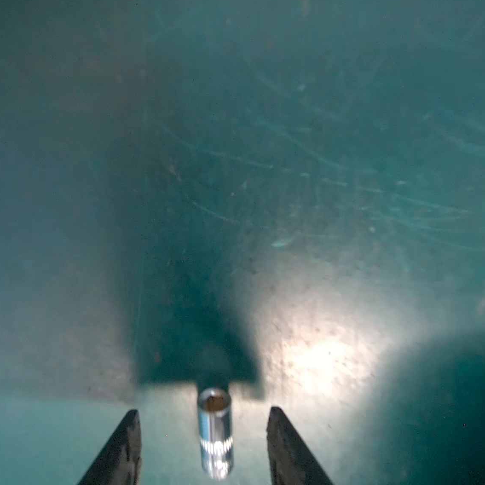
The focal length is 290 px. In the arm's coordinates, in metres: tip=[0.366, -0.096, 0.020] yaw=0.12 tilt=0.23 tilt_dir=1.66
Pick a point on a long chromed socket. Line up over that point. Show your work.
Long chromed socket: pixel (215, 434)
Spot straight below the gripper: (206, 398)
Error right in the picture ≈ 0.004 m
Error up in the picture ≈ -0.011 m
Picture right, in the arm's axes = (cos(yaw), sin(yaw)) = (cos(0.12), sin(0.12)) = (0.993, 0.120)
Picture up, in the arm's axes = (-sin(yaw), cos(yaw)) = (-0.120, 0.993)
Move = error right × picture right + error up × picture up = 0.004 × (0.993, 0.120) + (-0.011) × (-0.120, 0.993) = (0.005, -0.010) m
Target = tip + move = (0.366, -0.096) + (0.005, -0.010) = (0.371, -0.106) m
Distance to move = √(0.005² + (-0.010)²) = 0.011 m
Lined up already (within 0.02 m)? 0.011 < 0.02, so yes
